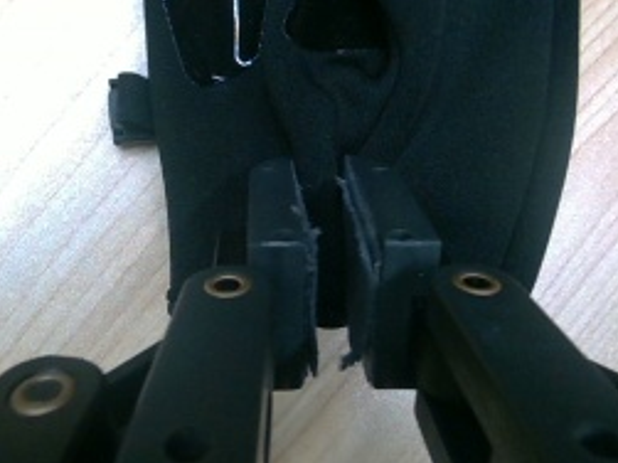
1. Of pixel (279, 252) and pixel (274, 107), which one is farther from the camera?
pixel (274, 107)
2. Can you tell how far pixel (493, 40) is from the camera? Use cm.
10.3 centimeters
3. Does pixel (230, 77) or pixel (444, 363) sit farther from the camera?
pixel (230, 77)
4. Depth of pixel (178, 232) from the viewer? Use cm.
10.5 centimeters
5. what is distance of pixel (225, 171) to the camera
Use cm.
9.8 centimeters
6. Between pixel (178, 232) and pixel (274, 107), how far is it? Use cm.
3.1 centimeters
7. What distance is there between pixel (225, 171) and pixel (444, 363)? Use cm.
5.1 centimeters
